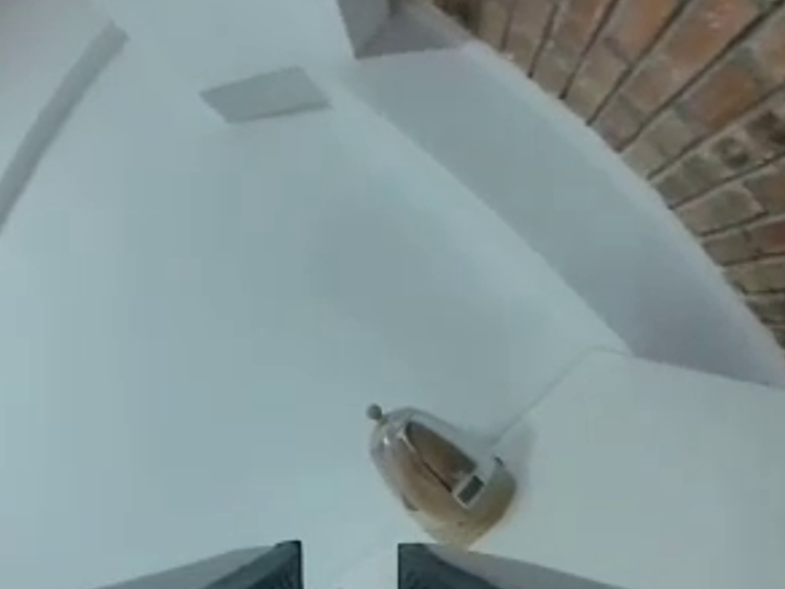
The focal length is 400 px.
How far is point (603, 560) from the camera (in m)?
0.30
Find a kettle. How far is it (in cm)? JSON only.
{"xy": [455, 485], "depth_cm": 53.5}
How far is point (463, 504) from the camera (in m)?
0.52
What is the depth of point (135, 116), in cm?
87.5
